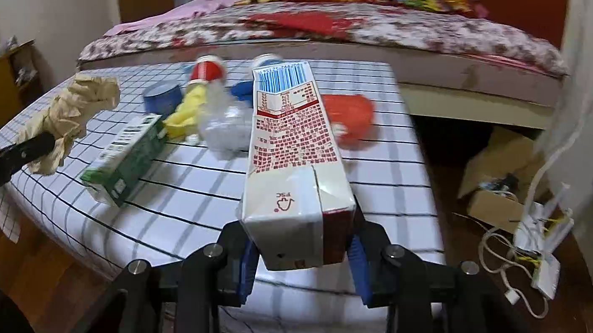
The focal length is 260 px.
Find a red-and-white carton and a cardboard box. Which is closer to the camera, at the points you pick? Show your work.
Red-and-white carton: at (297, 211), depth ≈ 7.8 cm
Cardboard box: at (509, 152), depth ≈ 72.6 cm
Comparison: 7.8 < 72.6
Closer: red-and-white carton
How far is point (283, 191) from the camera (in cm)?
8.5
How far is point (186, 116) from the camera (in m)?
0.323
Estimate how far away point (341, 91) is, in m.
0.434
